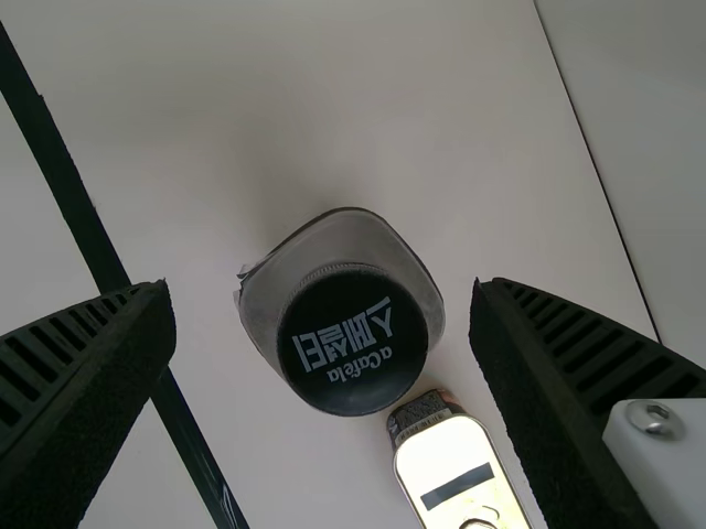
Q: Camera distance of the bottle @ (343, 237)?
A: 13 centimeters
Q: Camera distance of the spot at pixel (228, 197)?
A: 26 centimeters
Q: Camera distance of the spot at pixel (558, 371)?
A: 8 centimeters
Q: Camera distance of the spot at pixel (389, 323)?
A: 11 centimeters
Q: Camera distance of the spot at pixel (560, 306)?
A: 9 centimeters
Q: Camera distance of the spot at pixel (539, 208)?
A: 28 centimeters
